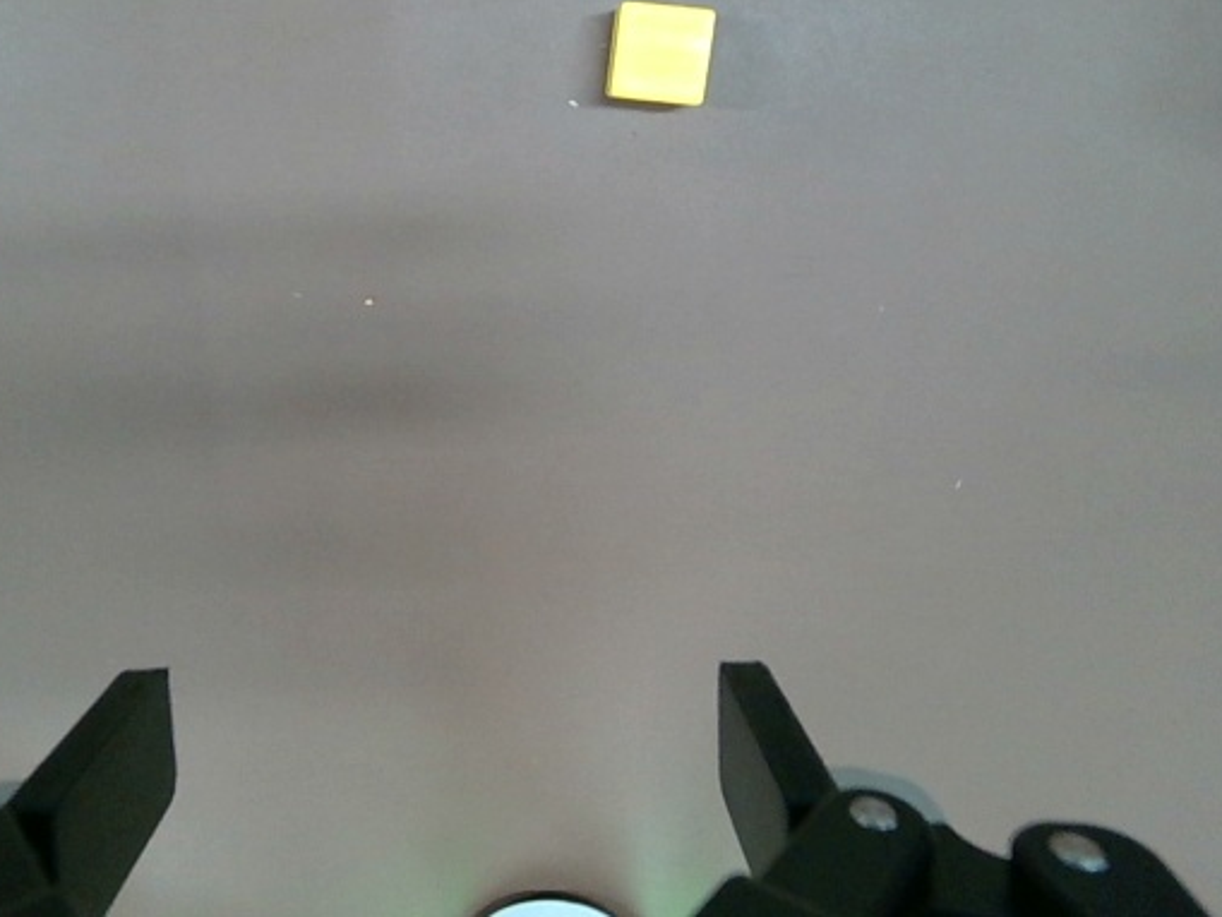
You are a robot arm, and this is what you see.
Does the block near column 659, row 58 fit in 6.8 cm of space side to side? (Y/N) Y
